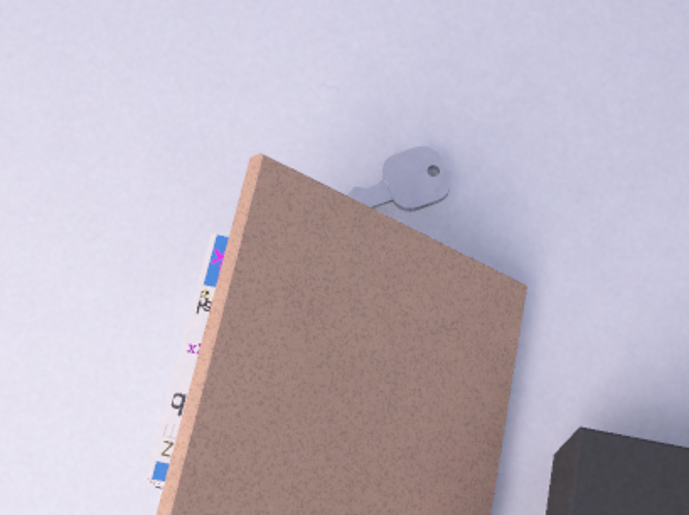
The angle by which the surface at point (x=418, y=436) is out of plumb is 52°.
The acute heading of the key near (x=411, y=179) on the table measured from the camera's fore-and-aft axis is 70°.
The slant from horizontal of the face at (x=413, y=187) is 0°.
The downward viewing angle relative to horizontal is 71°.
